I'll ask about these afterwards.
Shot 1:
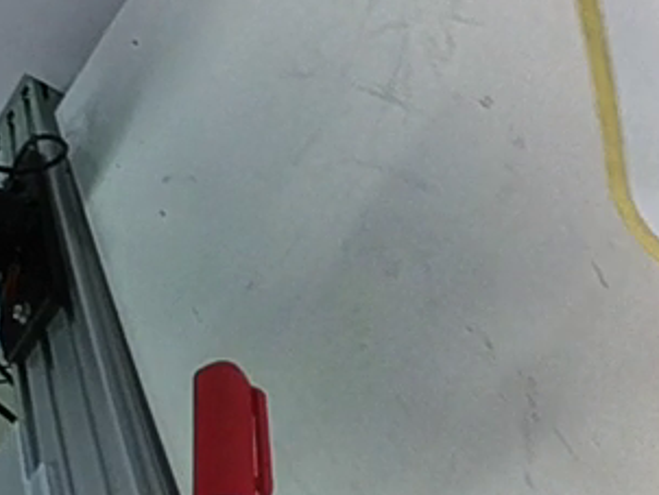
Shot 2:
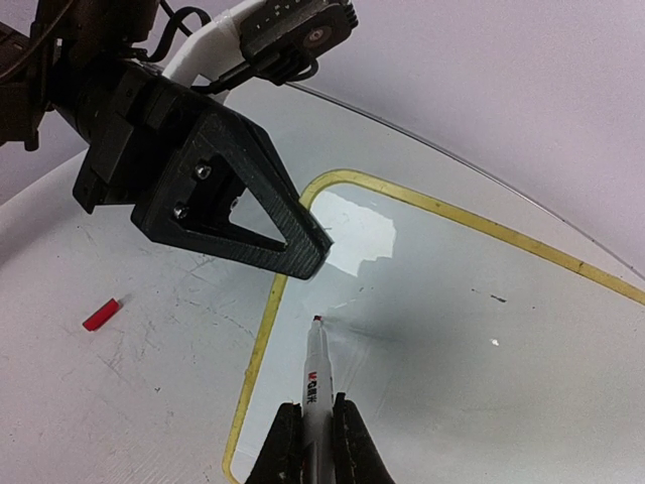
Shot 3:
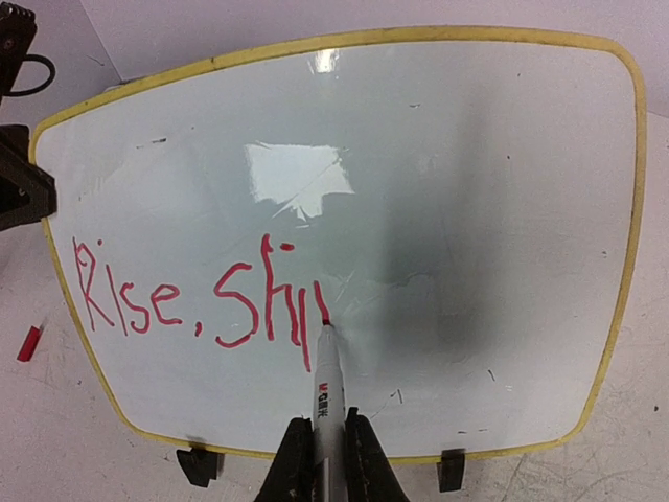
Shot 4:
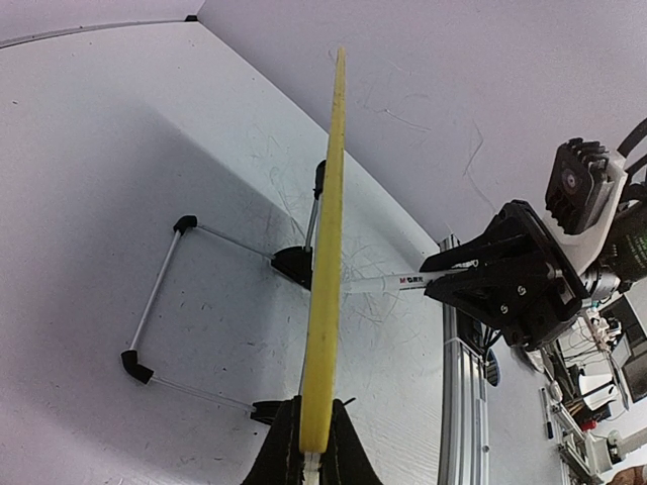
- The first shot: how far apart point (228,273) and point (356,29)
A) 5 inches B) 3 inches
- A
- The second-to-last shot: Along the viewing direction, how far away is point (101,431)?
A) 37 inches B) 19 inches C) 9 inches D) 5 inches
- C
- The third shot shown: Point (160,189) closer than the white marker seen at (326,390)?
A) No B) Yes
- A
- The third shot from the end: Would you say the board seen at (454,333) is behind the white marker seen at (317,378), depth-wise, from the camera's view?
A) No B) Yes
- B
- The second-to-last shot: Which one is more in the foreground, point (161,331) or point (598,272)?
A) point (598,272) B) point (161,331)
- A
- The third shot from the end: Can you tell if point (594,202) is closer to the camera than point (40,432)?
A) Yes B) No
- B
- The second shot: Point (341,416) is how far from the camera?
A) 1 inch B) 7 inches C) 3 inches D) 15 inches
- C
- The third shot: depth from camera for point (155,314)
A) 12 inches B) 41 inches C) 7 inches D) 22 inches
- C
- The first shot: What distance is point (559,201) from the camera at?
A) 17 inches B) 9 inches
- B
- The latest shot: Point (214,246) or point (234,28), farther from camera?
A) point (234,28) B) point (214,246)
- A
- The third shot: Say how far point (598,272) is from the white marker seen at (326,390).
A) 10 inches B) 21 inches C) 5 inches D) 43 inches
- C
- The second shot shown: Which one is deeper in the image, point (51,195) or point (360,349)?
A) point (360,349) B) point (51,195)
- B
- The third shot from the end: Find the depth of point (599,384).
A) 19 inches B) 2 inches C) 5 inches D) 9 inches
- C
